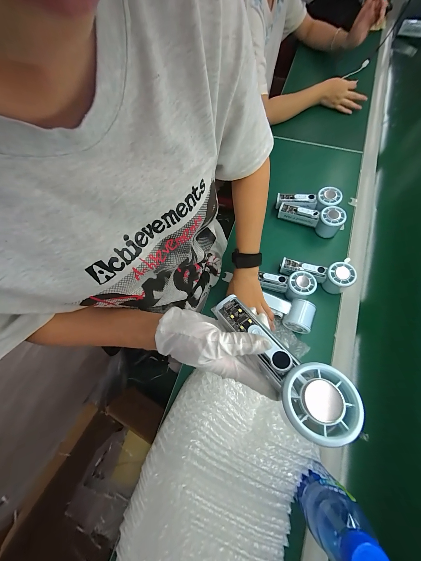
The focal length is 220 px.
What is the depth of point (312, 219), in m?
0.537
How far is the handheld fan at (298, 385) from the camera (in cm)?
21.0
